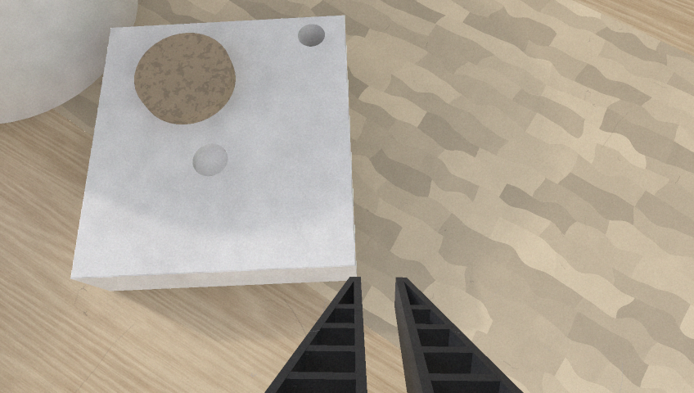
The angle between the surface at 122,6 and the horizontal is 81°.
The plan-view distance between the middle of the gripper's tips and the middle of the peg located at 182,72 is 15 cm.
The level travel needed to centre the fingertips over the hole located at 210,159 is 11 cm.
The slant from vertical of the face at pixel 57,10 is 6°.
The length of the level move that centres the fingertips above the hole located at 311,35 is 15 cm.
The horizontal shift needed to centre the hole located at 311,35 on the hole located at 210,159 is 9 cm.
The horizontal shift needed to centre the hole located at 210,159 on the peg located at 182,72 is 5 cm.
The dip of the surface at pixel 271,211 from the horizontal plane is 0°.
